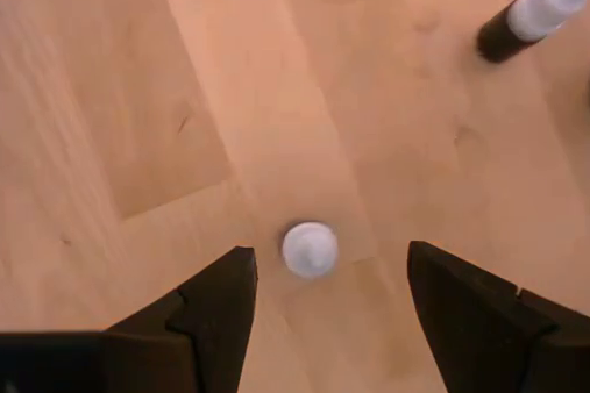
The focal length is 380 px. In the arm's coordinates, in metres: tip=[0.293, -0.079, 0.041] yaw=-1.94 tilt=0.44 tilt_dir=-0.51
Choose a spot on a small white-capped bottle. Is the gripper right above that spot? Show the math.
Small white-capped bottle: pixel (310, 250)
Going straight down, the gripper lands at: (332, 255)
Error right in the image ≈ -0.007 m
Error up in the image ≈ 0.002 m
Image right, in the arm's axes = (cos(yaw), sin(yaw)) = (cos(-1.94), sin(-1.94)) = (-0.361, -0.933)
Image up, in the arm's axes = (-sin(yaw), cos(yaw)) = (0.933, -0.361)
Move = error right · image right + error up · image up = -0.007 · (-0.361, -0.933) + 0.002 · (0.933, -0.361) = (0.004, 0.006) m
New position = tip + move = (0.293, -0.079) + (0.004, 0.006) = (0.297, -0.073) m
Distance to move = √(0.004² + 0.006²) = 0.007 m
Lined up (within 0.02 m)? 0.007 < 0.02, so yes
